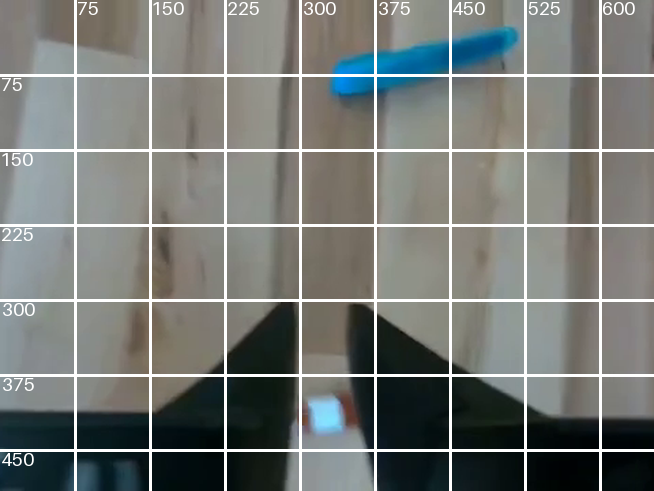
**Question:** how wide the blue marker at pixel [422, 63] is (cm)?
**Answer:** 1.4 centimetres

